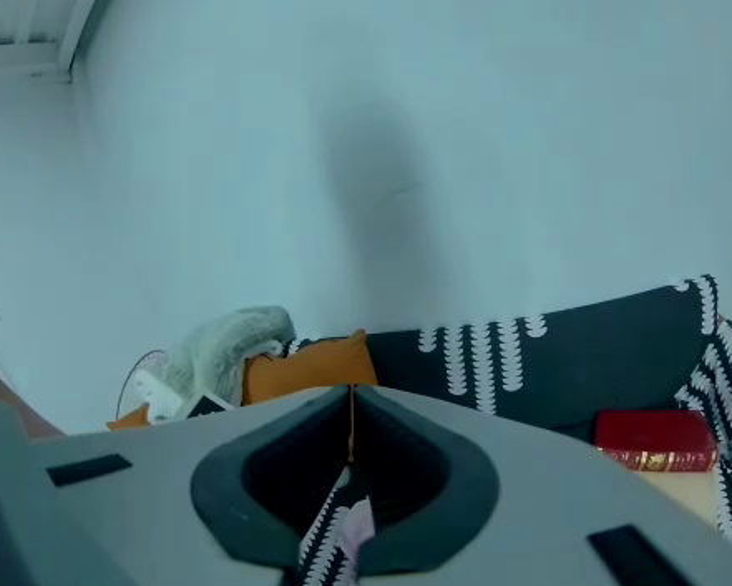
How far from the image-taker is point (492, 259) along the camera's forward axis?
1.771 feet

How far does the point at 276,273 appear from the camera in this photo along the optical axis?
0.772m

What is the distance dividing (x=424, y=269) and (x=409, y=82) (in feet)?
1.416

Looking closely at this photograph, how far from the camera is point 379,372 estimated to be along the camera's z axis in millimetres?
702

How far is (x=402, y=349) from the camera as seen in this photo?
67.8cm

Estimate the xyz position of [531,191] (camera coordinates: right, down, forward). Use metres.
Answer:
(0.350, -0.201, 0.446)

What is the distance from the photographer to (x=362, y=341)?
0.647 metres

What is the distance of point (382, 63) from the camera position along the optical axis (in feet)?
1.359

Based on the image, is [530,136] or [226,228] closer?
[530,136]

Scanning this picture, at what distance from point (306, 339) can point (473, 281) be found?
576 mm

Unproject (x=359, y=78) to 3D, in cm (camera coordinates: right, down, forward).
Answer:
(-0.9, -47.9, 44.4)

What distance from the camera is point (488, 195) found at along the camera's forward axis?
480 millimetres

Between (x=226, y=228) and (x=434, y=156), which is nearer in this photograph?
(x=434, y=156)

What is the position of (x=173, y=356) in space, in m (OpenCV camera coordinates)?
(-0.576, 0.207, 0.638)

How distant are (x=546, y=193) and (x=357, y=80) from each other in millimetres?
483

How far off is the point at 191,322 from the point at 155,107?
3.237ft

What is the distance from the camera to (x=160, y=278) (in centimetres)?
102.5

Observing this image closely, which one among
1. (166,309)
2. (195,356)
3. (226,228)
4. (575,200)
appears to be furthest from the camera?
(166,309)

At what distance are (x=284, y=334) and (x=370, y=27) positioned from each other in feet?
3.025

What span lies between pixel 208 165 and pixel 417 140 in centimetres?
68.3

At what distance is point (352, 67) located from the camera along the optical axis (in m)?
0.434

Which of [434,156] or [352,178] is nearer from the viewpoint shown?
[434,156]

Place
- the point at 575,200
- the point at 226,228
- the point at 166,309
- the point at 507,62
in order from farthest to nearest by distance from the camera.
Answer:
1. the point at 166,309
2. the point at 226,228
3. the point at 575,200
4. the point at 507,62
